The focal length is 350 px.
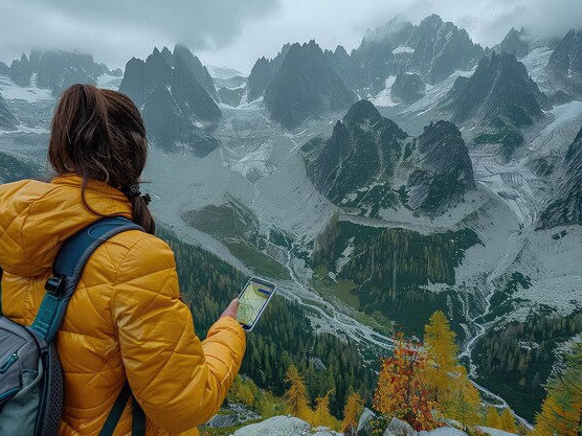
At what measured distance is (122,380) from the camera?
3041 millimetres

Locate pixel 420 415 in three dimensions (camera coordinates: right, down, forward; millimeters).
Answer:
(6250, 9581, 16954)

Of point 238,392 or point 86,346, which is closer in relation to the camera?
point 86,346

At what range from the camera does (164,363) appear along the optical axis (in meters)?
2.87

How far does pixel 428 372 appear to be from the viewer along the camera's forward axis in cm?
2905

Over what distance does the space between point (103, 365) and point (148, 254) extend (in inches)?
40.0

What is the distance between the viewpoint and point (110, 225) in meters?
2.97

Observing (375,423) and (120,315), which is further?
(375,423)

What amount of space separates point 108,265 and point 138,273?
0.80 feet

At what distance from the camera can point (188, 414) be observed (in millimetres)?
3061

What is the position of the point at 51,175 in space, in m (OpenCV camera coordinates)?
(-2.41, -0.43, 3.51)

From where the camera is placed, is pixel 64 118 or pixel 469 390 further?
pixel 469 390

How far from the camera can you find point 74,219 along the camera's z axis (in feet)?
9.29

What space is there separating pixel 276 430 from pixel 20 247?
18.4 meters

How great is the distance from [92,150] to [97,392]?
212cm

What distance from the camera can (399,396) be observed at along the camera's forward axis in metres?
19.5

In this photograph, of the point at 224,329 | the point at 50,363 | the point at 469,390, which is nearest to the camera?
the point at 50,363

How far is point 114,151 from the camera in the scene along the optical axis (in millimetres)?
3282

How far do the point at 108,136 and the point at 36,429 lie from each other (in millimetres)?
2407

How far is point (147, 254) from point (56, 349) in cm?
104

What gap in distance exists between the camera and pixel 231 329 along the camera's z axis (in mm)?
4380

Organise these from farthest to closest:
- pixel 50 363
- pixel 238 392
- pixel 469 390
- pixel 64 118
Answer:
pixel 238 392, pixel 469 390, pixel 64 118, pixel 50 363

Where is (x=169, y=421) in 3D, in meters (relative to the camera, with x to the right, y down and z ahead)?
(-1.05, 1.76, 3.01)
